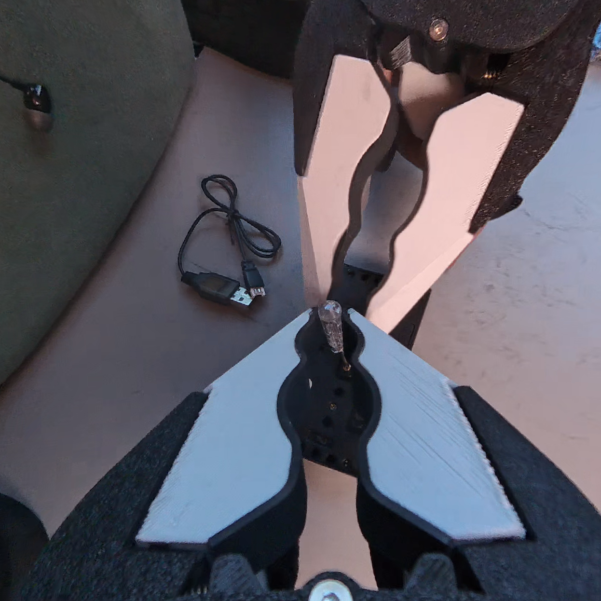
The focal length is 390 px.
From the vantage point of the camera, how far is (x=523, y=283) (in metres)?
0.220

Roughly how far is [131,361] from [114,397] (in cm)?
2.3

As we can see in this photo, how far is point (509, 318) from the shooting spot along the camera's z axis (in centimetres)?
21.3

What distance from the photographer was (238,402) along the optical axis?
0.091 metres

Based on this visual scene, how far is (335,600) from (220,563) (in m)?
0.019

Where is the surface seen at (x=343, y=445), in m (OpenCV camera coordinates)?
(0.020, 0.068, 0.169)

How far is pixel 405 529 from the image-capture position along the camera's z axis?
61mm

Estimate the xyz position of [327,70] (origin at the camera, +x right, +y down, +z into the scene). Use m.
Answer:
(0.011, -0.078, 0.149)

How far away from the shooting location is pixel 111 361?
24.5cm

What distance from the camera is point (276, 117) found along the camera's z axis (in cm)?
30.1

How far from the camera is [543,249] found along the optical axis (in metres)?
0.226

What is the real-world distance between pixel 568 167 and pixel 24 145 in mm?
307

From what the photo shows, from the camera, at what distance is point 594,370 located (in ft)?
0.633

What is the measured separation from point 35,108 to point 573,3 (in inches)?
8.96

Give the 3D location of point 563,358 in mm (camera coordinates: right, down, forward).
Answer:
(145, 33, 199)

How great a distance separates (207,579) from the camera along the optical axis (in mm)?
57
